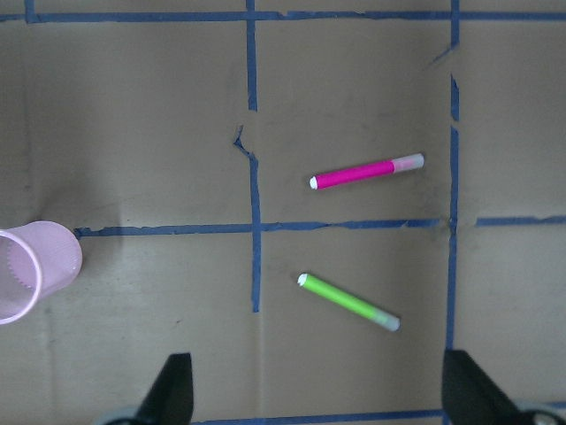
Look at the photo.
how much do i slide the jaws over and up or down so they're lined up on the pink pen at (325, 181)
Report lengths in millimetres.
33 millimeters to the right and 65 millimeters up in the gripper frame.
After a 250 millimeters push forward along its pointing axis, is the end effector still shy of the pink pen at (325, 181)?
Yes
